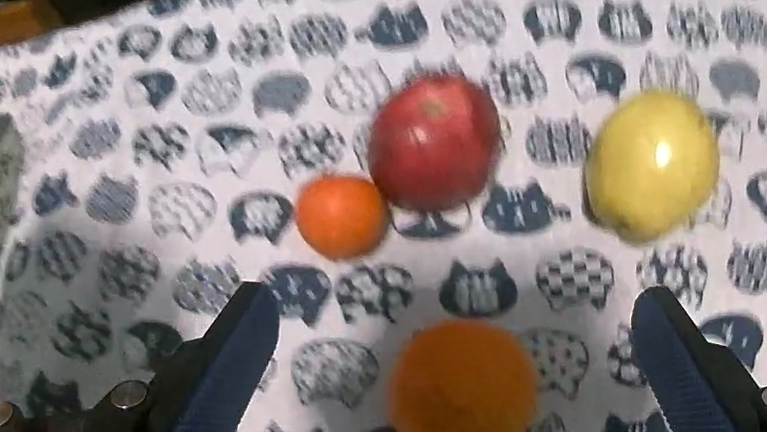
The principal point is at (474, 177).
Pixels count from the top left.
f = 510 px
- What is the 3D position of the red apple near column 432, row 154 relative to the camera, given as x, y, z in centimeters with axes x right, y down, z forward?
= -1.0, -0.2, 24.5
